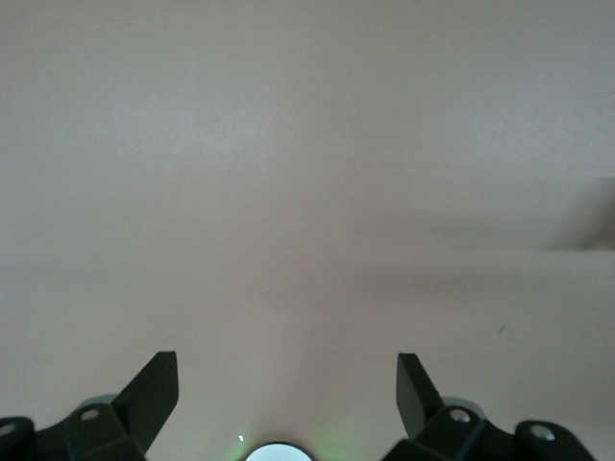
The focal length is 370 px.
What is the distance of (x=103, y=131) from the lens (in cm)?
61.2

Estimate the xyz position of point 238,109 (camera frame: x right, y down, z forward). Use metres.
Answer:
(-0.116, -0.201, 0.599)

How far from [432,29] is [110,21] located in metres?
0.50

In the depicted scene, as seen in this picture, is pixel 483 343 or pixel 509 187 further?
pixel 483 343

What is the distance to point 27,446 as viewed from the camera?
0.10 metres

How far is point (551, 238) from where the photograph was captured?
2.022 ft

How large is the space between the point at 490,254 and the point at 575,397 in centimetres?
31.2

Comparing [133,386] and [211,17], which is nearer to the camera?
[133,386]

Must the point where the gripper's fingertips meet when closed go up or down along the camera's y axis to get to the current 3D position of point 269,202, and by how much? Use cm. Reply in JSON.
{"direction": "up", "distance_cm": 11.6}

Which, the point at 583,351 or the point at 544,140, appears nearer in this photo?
the point at 544,140

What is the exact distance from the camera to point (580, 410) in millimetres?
667

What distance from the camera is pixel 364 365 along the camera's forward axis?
668mm

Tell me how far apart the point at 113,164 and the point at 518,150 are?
2.181 ft

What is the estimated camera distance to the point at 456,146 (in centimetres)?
59.6

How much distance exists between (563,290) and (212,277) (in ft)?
1.98

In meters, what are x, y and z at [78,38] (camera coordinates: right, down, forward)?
(-0.370, -0.312, 0.589)

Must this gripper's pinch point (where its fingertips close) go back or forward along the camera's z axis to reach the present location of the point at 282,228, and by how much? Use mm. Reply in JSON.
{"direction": "forward", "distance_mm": 466}

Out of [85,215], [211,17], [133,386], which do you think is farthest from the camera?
[85,215]

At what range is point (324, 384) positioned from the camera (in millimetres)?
677

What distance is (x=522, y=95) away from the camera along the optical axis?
0.58 metres

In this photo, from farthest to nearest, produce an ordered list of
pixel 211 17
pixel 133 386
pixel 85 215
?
pixel 85 215 → pixel 211 17 → pixel 133 386

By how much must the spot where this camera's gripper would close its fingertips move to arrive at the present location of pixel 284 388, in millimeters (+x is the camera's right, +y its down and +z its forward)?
(-37, 221, 518)

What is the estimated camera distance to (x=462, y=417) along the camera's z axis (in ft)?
0.34

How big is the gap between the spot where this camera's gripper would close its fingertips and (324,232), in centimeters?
47.0

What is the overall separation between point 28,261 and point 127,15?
0.45m

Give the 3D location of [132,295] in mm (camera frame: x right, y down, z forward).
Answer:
(-318, 108, 661)

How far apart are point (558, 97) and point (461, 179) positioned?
191 millimetres
